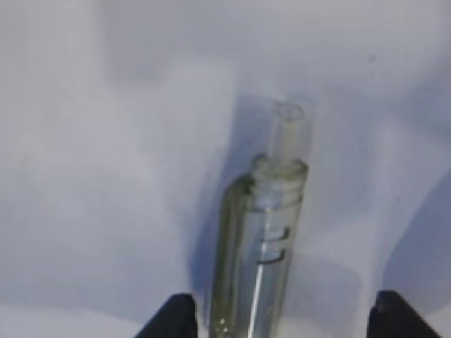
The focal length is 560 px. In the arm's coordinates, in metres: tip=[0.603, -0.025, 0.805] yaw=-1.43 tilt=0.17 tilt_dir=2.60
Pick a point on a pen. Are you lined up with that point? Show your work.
Pen: pixel (261, 207)
Where the gripper would land: (280, 308)
Error right in the image ≈ -0.004 m
Error up in the image ≈ 0.026 m
Image right, in the arm's axes = (cos(yaw), sin(yaw)) = (cos(-1.43), sin(-1.43)) = (0.140, -0.990)
Image up, in the arm's axes = (-sin(yaw), cos(yaw)) = (0.990, 0.140)
Move = error right * image right + error up * image up = -0.004 * (0.140, -0.990) + 0.026 * (0.990, 0.140) = (0.025, 0.008) m
Goal = tip + move = (0.603, -0.025) + (0.025, 0.008) = (0.628, -0.017) m
Distance to move = sqrt(0.025^2 + 0.008^2) = 0.026 m
Lined up (within 0.02 m)? 0.026 >= 0.02, so no
